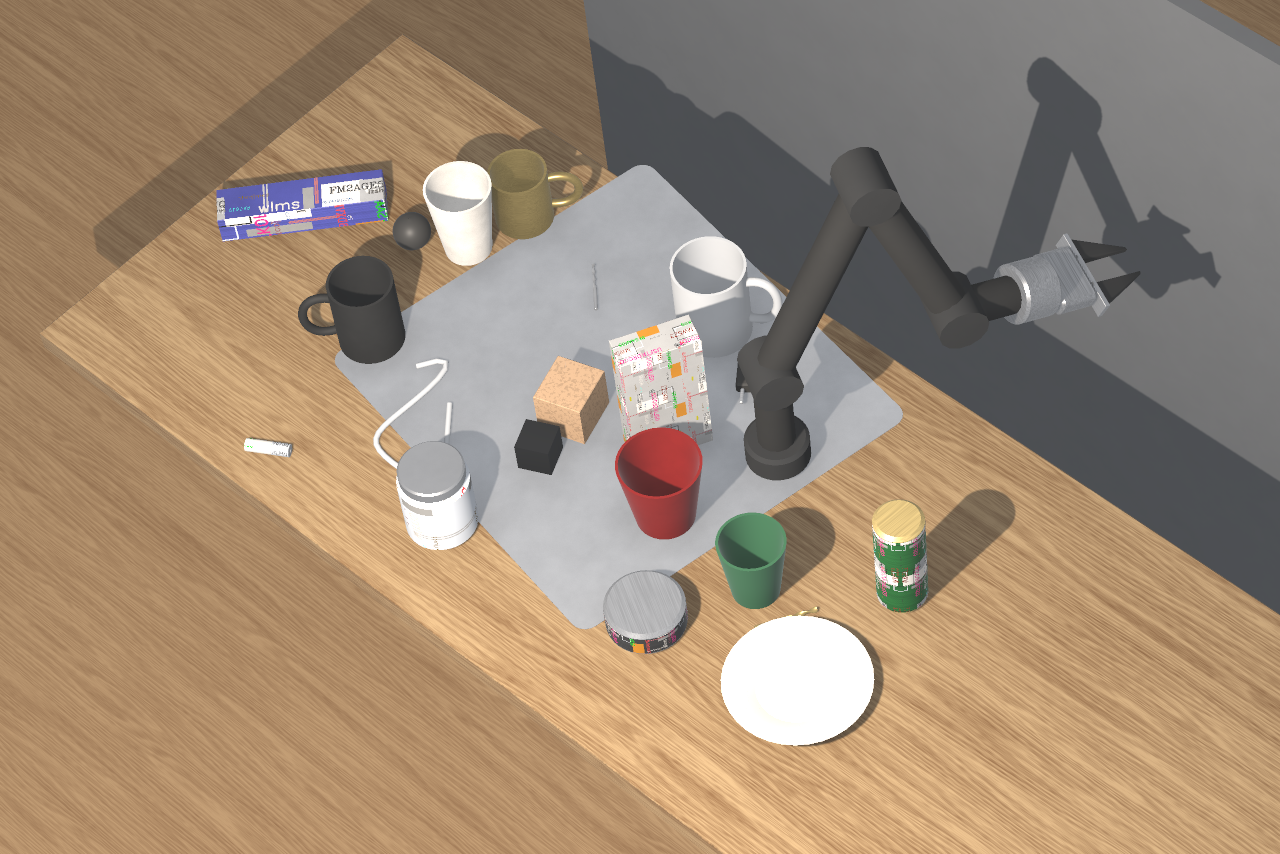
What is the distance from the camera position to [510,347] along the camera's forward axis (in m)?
4.095

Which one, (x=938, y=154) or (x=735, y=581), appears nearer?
(x=735, y=581)

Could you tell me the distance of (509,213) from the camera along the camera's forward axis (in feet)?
13.622

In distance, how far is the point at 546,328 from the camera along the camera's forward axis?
410.6cm

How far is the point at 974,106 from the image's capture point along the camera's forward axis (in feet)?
13.674

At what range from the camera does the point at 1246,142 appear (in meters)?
3.837

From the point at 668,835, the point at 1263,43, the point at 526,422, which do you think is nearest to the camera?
the point at 1263,43

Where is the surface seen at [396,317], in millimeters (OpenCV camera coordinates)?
(-263, -118, 4070)

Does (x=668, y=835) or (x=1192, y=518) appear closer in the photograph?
(x=1192, y=518)

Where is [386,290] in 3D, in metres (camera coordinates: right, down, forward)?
(-0.276, -0.149, 4.096)

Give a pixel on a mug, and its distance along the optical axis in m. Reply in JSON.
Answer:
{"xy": [717, 294], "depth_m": 3.977}

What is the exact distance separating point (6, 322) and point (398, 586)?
1564 millimetres

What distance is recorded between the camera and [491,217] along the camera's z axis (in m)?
4.137

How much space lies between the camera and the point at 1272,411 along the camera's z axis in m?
4.139

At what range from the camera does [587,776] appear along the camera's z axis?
4.781m

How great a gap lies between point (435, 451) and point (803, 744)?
497 mm

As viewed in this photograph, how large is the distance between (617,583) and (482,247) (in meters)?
0.489

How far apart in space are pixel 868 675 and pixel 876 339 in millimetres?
978
